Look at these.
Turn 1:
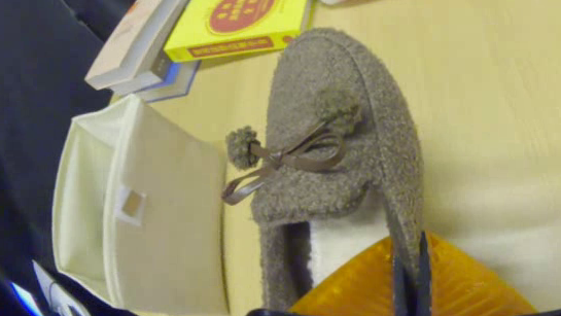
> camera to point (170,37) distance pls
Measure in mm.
572
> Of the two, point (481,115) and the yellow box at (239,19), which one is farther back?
yellow box at (239,19)
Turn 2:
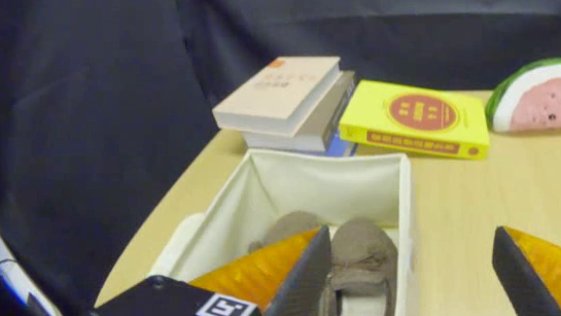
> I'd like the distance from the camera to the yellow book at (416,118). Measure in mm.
551
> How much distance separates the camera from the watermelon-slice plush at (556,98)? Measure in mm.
437
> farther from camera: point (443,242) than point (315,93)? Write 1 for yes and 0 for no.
0
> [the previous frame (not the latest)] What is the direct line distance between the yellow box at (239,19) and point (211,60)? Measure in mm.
111
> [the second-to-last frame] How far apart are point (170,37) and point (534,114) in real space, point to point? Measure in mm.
604
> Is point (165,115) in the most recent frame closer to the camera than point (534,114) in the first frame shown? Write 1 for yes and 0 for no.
0
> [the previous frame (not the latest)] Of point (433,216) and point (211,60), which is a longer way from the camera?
point (211,60)
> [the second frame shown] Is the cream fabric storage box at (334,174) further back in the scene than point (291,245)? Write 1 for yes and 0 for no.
1
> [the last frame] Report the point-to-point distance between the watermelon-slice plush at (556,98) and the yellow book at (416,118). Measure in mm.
275
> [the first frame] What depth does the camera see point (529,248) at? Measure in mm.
214
